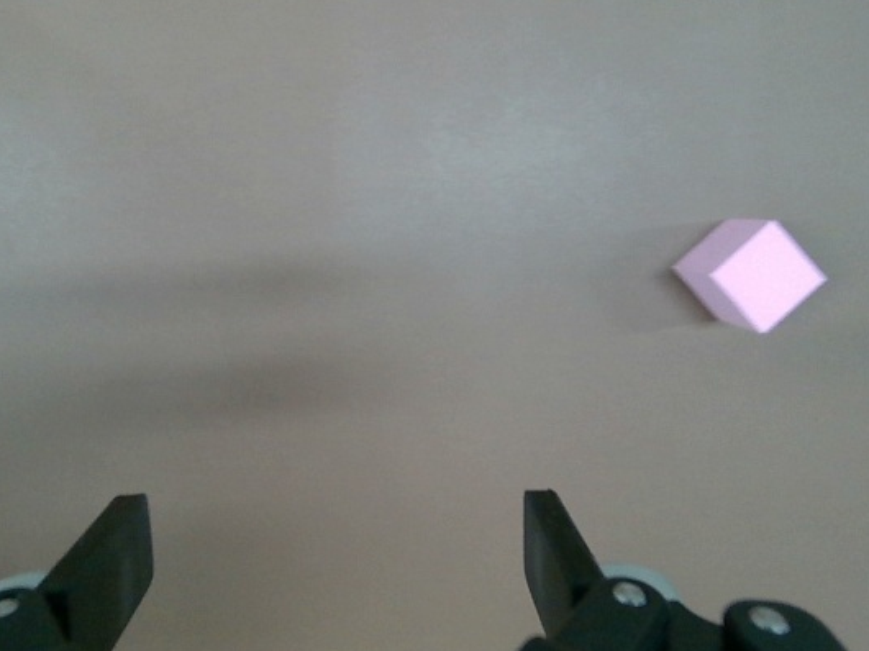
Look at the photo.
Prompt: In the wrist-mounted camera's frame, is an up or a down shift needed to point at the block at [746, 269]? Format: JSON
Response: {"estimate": "up"}

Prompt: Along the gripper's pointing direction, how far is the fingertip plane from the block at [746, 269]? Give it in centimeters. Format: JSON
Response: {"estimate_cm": 29.4}

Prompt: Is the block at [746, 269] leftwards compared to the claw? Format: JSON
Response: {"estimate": false}

